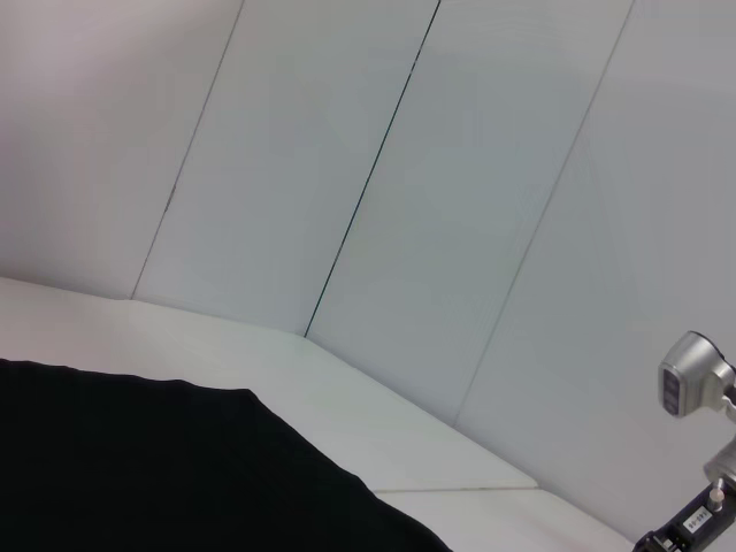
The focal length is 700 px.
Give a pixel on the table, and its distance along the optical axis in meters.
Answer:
(345, 403), 1.028 meters

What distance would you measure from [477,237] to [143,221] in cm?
54.2

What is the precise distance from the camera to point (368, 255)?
4.315 ft

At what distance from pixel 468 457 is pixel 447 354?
0.700 ft

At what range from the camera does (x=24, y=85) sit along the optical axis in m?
0.909

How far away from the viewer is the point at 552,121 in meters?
1.139

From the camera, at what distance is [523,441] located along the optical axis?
1.071m

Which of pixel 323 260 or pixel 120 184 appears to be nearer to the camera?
pixel 120 184

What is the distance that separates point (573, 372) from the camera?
3.423 feet

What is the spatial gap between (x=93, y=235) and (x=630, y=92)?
82.9 cm

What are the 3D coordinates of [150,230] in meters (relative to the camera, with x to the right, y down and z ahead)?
(-0.326, -0.077, 1.092)

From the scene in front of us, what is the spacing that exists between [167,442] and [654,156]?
79.0 cm

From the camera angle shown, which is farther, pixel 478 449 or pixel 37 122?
pixel 478 449

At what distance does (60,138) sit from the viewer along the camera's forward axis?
0.960m

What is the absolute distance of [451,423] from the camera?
1150 millimetres

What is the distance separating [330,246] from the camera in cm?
134.2

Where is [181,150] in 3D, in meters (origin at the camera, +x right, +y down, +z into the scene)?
(-0.275, -0.201, 1.082)
